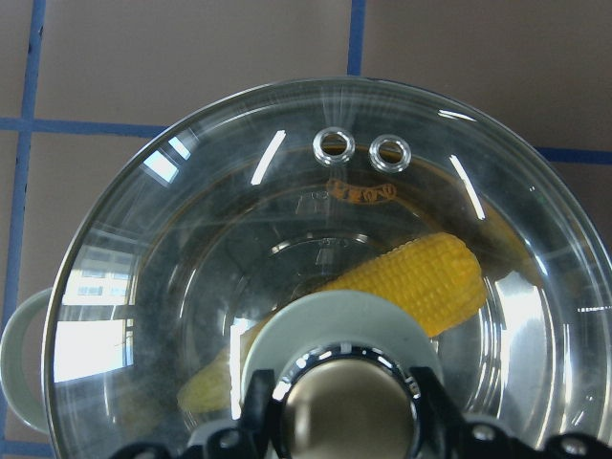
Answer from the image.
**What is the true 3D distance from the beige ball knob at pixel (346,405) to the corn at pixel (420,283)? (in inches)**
4.5 inches

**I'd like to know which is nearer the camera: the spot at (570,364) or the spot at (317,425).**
The spot at (317,425)

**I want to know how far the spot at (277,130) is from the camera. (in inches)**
7.8 inches

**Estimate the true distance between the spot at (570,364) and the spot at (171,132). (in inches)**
8.0 inches

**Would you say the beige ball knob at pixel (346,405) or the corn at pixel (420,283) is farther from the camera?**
The corn

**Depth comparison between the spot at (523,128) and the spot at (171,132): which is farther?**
The spot at (523,128)

